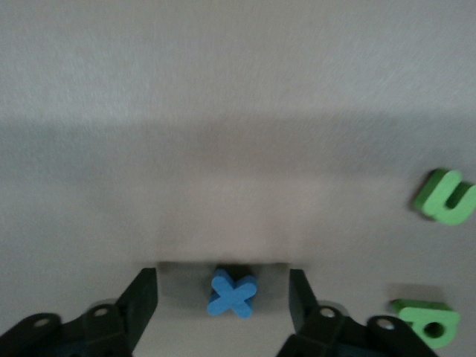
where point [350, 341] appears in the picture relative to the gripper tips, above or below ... below
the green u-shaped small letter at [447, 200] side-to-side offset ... right: 12 centimeters
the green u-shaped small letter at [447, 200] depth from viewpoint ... 14 centimeters
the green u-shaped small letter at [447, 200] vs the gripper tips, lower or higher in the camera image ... higher
